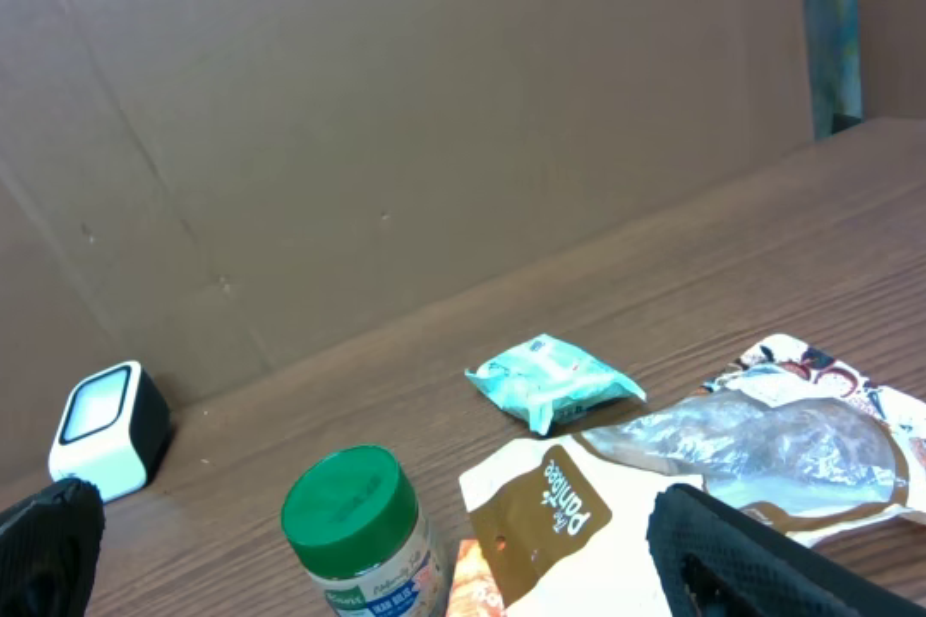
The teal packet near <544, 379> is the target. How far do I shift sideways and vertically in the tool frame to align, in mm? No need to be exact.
right 106, down 136
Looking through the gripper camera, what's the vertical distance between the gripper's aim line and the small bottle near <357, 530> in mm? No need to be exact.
down 126
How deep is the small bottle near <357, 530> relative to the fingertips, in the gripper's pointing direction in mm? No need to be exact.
115
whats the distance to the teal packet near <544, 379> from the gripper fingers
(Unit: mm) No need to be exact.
311
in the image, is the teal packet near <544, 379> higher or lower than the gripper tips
higher
